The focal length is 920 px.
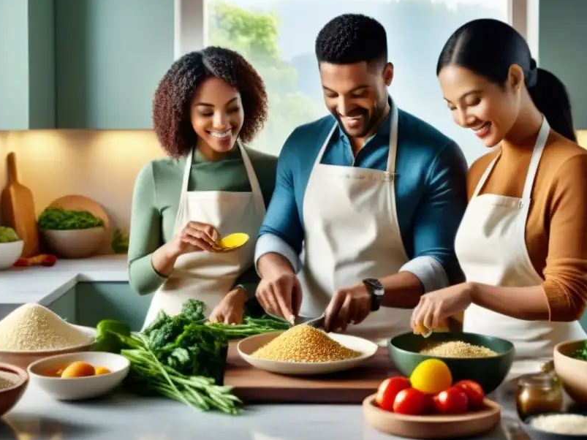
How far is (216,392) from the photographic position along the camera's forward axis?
72.7 inches

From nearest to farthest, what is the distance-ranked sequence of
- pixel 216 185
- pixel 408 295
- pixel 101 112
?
1. pixel 408 295
2. pixel 216 185
3. pixel 101 112

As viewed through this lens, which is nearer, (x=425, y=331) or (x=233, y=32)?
(x=425, y=331)

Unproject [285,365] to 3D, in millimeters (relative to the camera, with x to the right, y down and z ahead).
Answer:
(-17, 311, 1950)

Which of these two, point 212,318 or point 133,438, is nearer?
point 133,438

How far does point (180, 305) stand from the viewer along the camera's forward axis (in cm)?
299

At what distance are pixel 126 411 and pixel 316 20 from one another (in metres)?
3.03

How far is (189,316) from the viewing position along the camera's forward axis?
2.28 m

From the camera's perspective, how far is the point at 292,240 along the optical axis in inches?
111

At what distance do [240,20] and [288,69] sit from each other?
0.33 m

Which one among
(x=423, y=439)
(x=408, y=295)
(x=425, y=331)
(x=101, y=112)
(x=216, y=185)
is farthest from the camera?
(x=101, y=112)

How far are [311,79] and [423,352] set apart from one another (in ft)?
9.06

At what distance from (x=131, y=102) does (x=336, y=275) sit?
182 centimetres

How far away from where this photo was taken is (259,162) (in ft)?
10.1

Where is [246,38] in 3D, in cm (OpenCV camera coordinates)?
(-23, -90, 453)

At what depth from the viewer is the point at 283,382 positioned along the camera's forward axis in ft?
6.33

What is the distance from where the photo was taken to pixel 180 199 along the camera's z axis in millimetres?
2979

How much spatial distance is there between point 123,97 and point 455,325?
2033 mm

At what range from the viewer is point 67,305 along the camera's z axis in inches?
148

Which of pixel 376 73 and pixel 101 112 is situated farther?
pixel 101 112

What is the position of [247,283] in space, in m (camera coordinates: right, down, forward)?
(-0.15, 0.20, 2.96)

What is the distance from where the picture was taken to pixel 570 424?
1.59 metres

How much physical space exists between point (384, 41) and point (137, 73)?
188 centimetres
